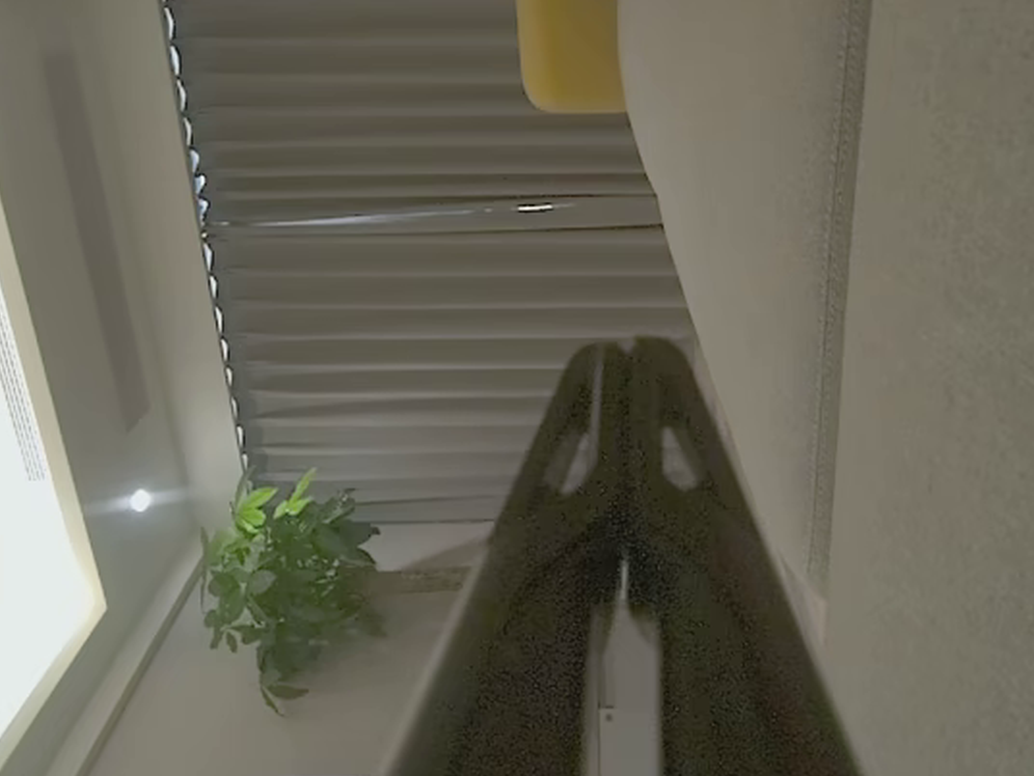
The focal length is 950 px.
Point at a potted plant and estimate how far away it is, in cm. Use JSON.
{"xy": [282, 578], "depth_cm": 351.1}
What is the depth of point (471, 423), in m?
4.312
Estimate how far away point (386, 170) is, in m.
3.872
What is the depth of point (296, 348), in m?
4.145
